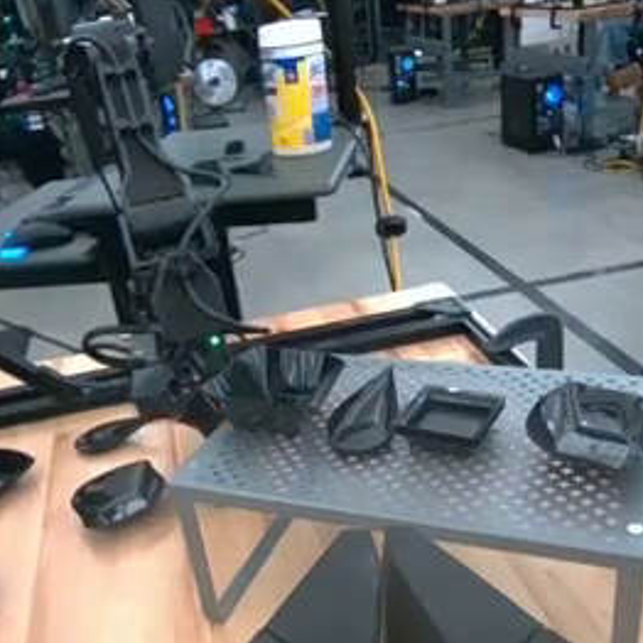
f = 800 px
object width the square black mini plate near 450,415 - 67 mm
